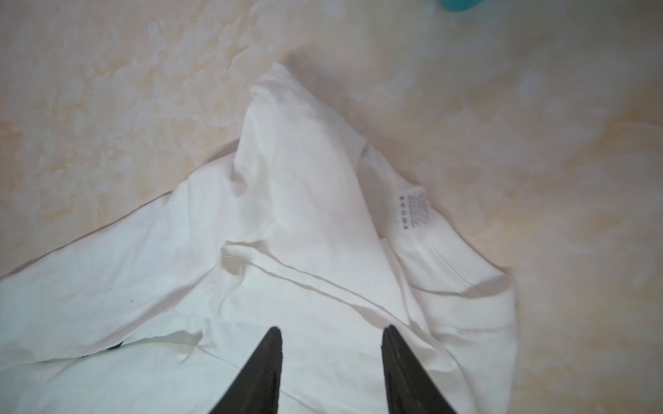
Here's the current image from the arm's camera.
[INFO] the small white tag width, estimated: 1 in.
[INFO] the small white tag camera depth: 7 in.
